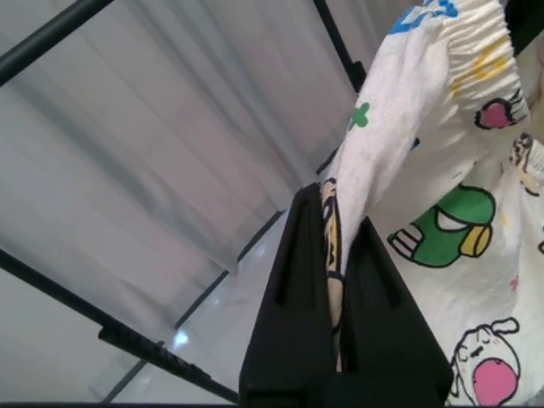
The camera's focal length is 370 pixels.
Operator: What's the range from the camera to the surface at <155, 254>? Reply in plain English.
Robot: Looks like 156 cm.
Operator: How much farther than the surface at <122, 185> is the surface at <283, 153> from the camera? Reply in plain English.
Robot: Just about 24 cm.
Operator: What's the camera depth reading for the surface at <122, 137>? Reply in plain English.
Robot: I'd say 135 cm.
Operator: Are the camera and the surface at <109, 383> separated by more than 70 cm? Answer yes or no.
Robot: yes
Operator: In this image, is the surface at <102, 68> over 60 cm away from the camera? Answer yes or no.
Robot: yes
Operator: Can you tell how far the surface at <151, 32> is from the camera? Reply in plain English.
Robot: Close to 128 cm.
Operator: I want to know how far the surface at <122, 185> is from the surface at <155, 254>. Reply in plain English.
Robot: 33 cm or so.
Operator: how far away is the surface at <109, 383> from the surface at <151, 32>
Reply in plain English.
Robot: Best guess: 141 cm.
